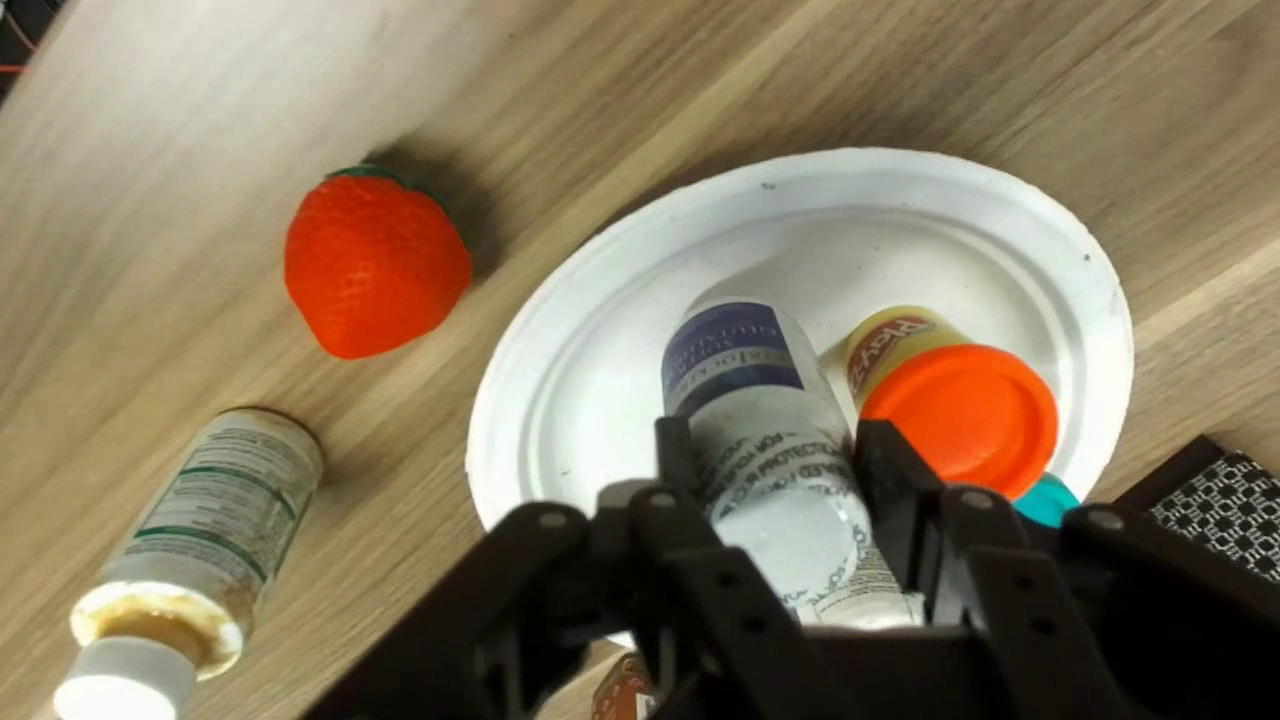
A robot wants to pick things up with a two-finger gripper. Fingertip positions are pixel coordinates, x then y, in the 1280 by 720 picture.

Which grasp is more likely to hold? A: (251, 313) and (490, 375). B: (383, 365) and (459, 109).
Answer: B

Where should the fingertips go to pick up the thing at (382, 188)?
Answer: [[268, 170], [500, 300]]

